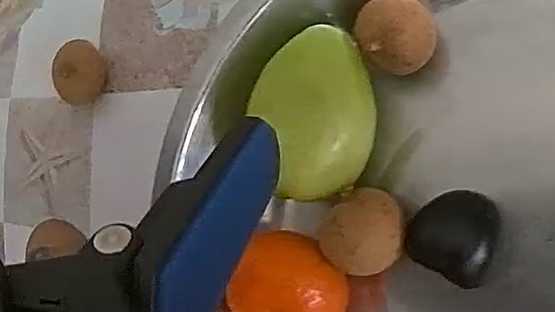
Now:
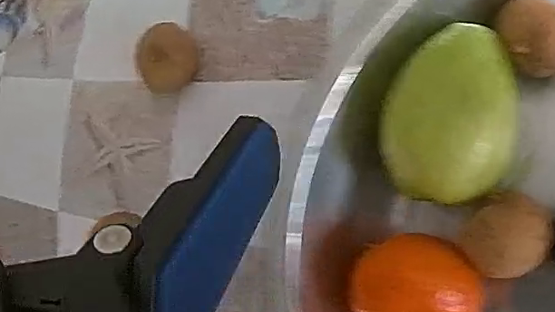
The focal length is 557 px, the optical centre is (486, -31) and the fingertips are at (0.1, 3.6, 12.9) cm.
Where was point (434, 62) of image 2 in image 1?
[286, 64]
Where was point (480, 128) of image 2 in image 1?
[331, 127]
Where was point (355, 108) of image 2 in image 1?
[222, 112]
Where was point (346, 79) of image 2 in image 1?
[208, 84]
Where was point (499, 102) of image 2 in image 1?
[350, 100]
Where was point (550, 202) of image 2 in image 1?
[409, 199]
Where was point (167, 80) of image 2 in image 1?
[78, 94]
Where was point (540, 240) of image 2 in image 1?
[393, 238]
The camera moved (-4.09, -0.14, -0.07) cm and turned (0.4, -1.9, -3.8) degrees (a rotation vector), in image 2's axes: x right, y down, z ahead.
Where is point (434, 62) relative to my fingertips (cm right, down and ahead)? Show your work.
In image 1: (286, 64)
Lens distortion: too large to triangulate
Depth ≈ 15.9 cm
Right of the camera = (x - centre x) * depth / focal length = (434 - 486) * 15.9 / 557 = -1.5 cm
Down from the camera = (y - centre y) * depth / focal length = (62 - (-31)) * 15.9 / 557 = 2.7 cm
Offset = (right, down, depth) - fingertips = (-1.5, 2.7, 15.9) - (0.1, 3.6, 12.9) = (-1.6, -0.9, 3.0) cm
Would closing now pinch that exact spot? no
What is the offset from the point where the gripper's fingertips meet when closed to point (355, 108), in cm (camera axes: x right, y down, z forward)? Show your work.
In image 1: (222, 112)
Lens distortion: too large to triangulate
Depth ≈ 16.0 cm
Right of the camera ≈ -3.9 cm
Down from the camera ≈ 4.2 cm
Offset = (right, down, depth) - fingertips = (-3.9, 4.2, 16.0) - (0.1, 3.6, 12.9) = (-4.0, 0.6, 3.1) cm
Would closing now pinch that exact spot? no
